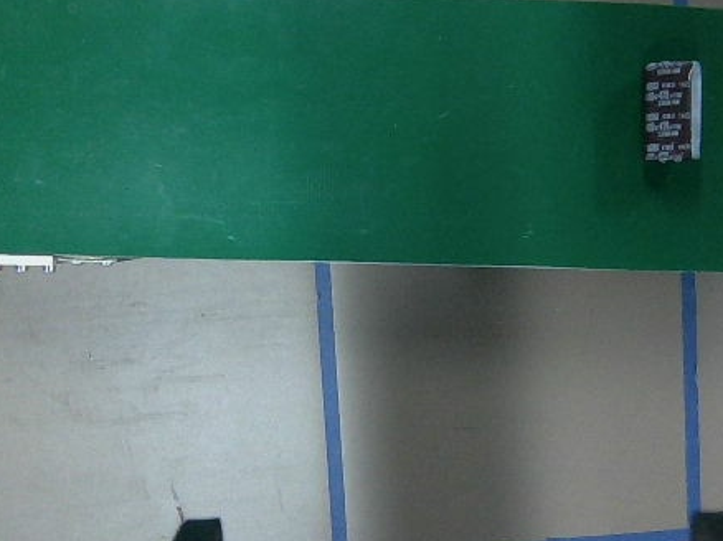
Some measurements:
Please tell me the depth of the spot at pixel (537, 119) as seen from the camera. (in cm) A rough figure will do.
It's roughly 42 centimetres from the lens.
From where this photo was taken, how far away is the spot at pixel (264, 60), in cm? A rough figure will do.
About 42 centimetres from the camera.
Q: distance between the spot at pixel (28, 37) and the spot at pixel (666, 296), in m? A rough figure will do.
The distance is about 0.42 metres.
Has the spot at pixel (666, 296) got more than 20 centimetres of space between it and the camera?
Yes
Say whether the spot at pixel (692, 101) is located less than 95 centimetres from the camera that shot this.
Yes
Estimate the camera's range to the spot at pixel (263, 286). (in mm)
Depth: 498 millimetres.
